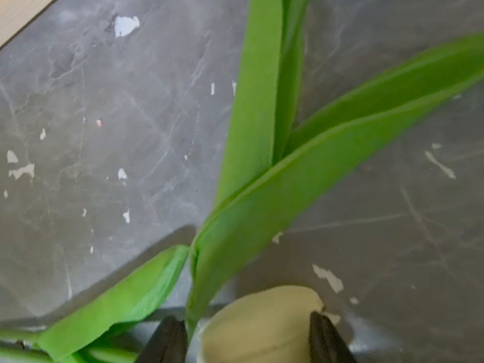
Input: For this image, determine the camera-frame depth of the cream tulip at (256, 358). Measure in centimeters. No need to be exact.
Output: 9 cm
